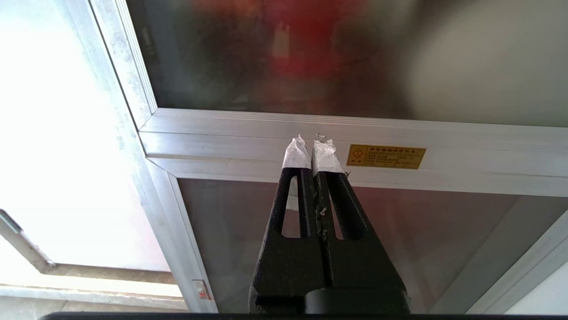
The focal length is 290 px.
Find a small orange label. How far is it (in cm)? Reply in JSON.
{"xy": [384, 156], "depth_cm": 34.8}
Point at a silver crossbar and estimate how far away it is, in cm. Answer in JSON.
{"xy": [465, 146], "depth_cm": 33.5}
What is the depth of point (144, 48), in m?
0.28
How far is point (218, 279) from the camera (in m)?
0.57
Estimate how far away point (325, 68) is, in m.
0.29
